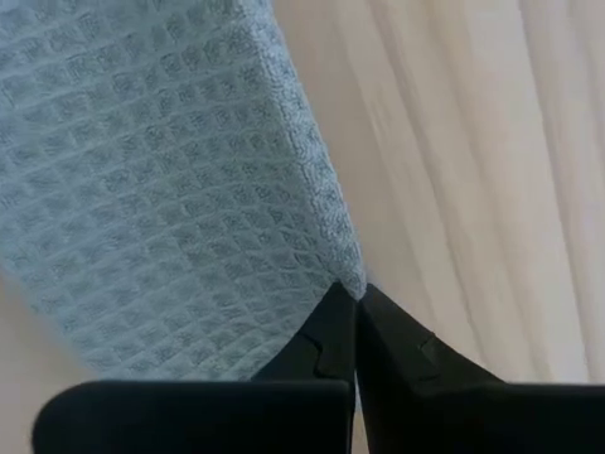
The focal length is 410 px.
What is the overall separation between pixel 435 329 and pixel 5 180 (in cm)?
15.4

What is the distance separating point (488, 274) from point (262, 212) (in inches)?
4.05

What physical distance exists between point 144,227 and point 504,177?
0.440 feet

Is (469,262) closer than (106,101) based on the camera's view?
No

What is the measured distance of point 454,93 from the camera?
14.7 centimetres

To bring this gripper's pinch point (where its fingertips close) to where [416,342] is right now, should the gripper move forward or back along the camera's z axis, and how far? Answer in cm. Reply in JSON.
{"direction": "back", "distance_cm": 3.7}

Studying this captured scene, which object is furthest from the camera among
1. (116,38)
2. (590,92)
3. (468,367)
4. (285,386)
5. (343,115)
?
(590,92)

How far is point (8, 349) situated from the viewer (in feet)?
0.403

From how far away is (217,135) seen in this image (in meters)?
0.119

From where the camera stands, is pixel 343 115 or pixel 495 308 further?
pixel 495 308

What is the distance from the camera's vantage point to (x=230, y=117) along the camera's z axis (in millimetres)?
116

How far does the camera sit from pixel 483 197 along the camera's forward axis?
6.27 inches

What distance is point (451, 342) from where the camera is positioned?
17.0cm

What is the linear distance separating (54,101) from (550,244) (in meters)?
0.189

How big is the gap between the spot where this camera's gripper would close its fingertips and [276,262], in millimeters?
31

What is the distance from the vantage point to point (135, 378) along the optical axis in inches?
5.20

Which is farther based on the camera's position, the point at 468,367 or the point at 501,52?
the point at 501,52

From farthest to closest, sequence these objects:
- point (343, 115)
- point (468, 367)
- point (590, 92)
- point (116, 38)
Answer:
point (590, 92) > point (343, 115) > point (116, 38) > point (468, 367)

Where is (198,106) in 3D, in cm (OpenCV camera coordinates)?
(-2.9, -3.4, 11.7)

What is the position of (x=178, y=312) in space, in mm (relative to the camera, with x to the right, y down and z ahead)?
(-39, 27, 132)

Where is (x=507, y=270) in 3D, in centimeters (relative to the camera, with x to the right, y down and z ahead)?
(8.7, 1.8, 17.0)

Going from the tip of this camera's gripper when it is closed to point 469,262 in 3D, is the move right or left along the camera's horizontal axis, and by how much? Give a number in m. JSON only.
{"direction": "right", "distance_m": 0.053}

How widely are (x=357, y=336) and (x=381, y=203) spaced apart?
0.072m

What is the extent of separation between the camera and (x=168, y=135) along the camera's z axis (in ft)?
0.393

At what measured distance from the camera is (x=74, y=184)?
0.117 m

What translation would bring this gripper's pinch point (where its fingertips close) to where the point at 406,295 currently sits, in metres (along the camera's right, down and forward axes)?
(0.026, 0.007, 0.050)
